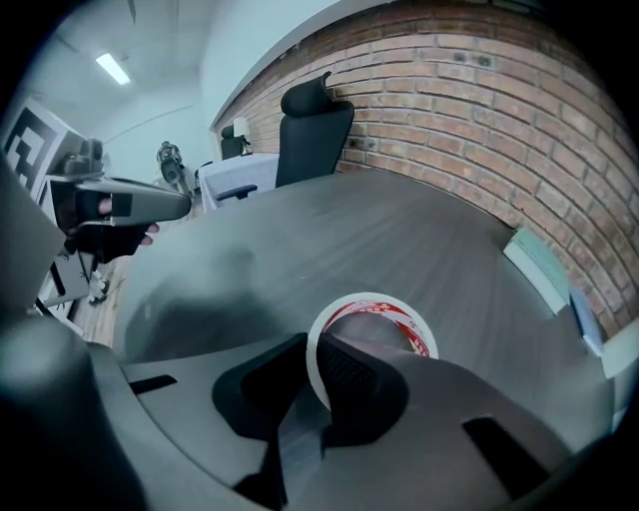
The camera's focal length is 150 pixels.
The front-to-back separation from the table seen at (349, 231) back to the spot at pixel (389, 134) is 20.7 cm.
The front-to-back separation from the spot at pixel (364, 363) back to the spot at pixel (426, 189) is 31.5 cm.
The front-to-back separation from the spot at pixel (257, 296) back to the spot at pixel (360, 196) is 17.3 cm.
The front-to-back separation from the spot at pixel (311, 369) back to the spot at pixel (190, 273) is 6.7 cm.
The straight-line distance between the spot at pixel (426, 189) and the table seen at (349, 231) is 37.3 cm.
